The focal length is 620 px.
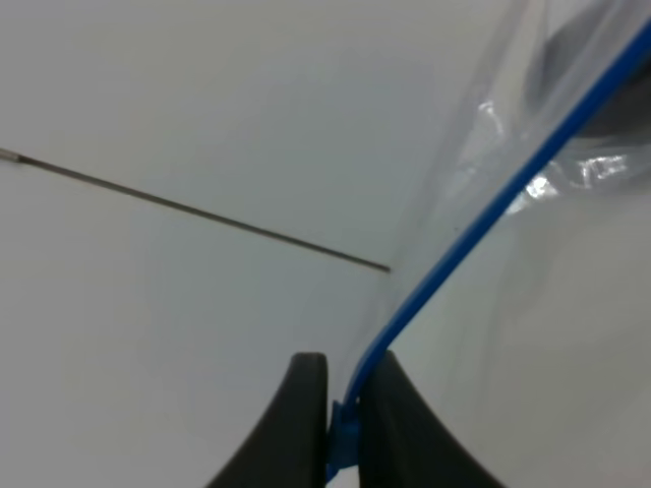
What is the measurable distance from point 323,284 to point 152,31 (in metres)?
0.156

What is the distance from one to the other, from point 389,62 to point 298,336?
155mm

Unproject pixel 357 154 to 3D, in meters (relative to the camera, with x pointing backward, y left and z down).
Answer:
(-0.332, -0.018, -0.046)

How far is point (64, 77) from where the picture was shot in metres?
0.300

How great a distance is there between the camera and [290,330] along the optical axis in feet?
1.111

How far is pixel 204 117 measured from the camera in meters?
0.316

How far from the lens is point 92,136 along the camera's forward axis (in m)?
0.306

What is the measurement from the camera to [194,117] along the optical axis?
315 millimetres

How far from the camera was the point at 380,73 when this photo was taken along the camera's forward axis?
33.0 cm

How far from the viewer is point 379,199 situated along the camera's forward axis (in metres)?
0.336

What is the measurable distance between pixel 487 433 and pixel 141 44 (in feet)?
0.889

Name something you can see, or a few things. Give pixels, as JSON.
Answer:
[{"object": "strip", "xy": [479, 223]}]

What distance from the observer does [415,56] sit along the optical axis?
333mm

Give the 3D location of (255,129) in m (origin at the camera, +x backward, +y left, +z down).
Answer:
(-0.321, 0.036, -0.058)

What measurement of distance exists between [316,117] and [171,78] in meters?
0.076
